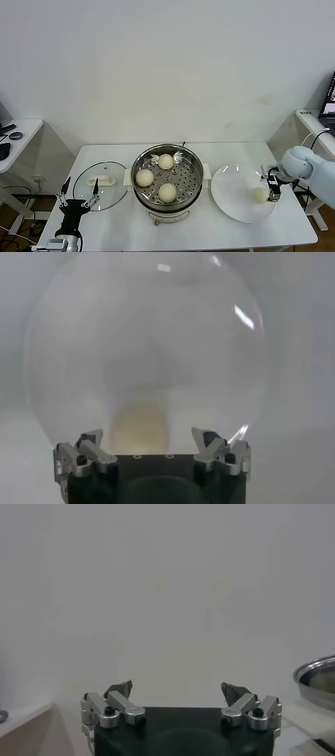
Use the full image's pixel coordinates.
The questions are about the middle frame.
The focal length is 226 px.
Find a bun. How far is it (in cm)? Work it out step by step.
Pixel: (139, 427)
Opposite edges: (112, 429), (167, 429)
Span in pixels = 167 - 112 = 55 px
Physical span ≈ 7.6 cm
Distance from the camera = focal length * physical span / span in pixels = 226 * 7.6 / 55 = 31.2 cm
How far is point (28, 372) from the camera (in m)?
0.26
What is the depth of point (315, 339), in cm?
34.0
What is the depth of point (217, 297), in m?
0.30
